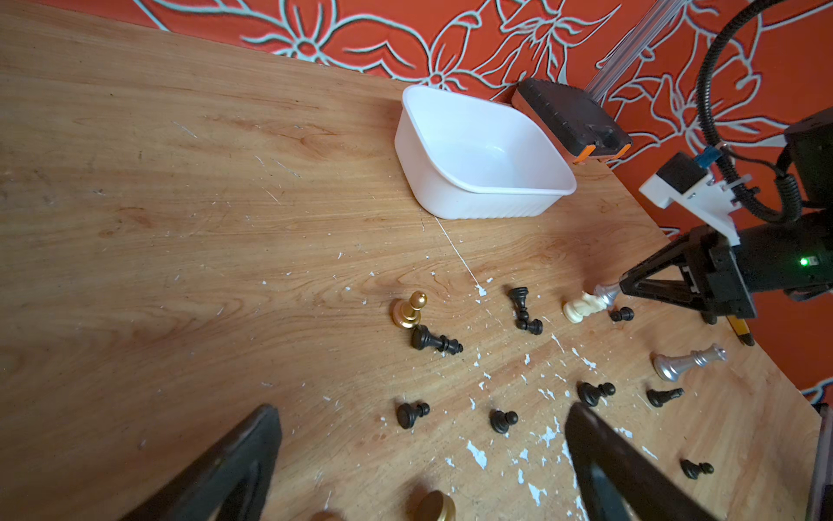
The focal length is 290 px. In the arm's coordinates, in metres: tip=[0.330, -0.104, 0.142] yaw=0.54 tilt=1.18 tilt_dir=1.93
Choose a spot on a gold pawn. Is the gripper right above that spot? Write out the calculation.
Gold pawn: pixel (406, 315)
Where the gripper would land: (344, 458)
Gap right in the picture: about 0.034 m
Gap up in the picture: about 0.094 m
Picture right, in the arm's axes = (cos(yaw), sin(yaw)) = (cos(0.54), sin(0.54)) = (0.858, 0.514)
Picture up, in the arm's axes = (-sin(yaw), cos(yaw)) = (-0.514, 0.858)
Move = gap right * picture right + gap up * picture up = 0.034 * (0.858, 0.514) + 0.094 * (-0.514, 0.858) = (-0.019, 0.098) m
New position = tip + move = (0.330, -0.104) + (-0.019, 0.098) = (0.311, -0.006) m
Length of the move = sqrt((-0.019)^2 + 0.098^2) = 0.100 m
Lined up (within 0.02 m)? 0.100 >= 0.02, so no
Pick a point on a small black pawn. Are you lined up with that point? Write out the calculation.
Small black pawn: pixel (501, 418)
Where the gripper would land: (344, 458)
Gap right in the picture: about 0.121 m
Gap up in the picture: about 0.028 m
Picture right, in the arm's axes = (cos(yaw), sin(yaw)) = (cos(0.54), sin(0.54)) = (0.858, 0.514)
Picture up, in the arm's axes = (-sin(yaw), cos(yaw)) = (-0.514, 0.858)
Move = gap right * picture right + gap up * picture up = 0.121 * (0.858, 0.514) + 0.028 * (-0.514, 0.858) = (0.089, 0.086) m
New position = tip + move = (0.330, -0.104) + (0.089, 0.086) = (0.419, -0.018) m
Length of the move = sqrt(0.089^2 + 0.086^2) = 0.124 m
Lined up (within 0.02 m)? 0.124 >= 0.02, so no
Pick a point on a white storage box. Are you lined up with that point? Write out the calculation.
White storage box: pixel (484, 167)
Where the gripper would land: (344, 458)
Gap right in the picture: about 0.152 m
Gap up in the picture: about 0.347 m
Picture right, in the arm's axes = (cos(yaw), sin(yaw)) = (cos(0.54), sin(0.54)) = (0.858, 0.514)
Picture up, in the arm's axes = (-sin(yaw), cos(yaw)) = (-0.514, 0.858)
Move = gap right * picture right + gap up * picture up = 0.152 * (0.858, 0.514) + 0.347 * (-0.514, 0.858) = (-0.048, 0.376) m
New position = tip + move = (0.330, -0.104) + (-0.048, 0.376) = (0.282, 0.272) m
Length of the move = sqrt((-0.048)^2 + 0.376^2) = 0.379 m
Lined up (within 0.02 m)? 0.379 >= 0.02, so no
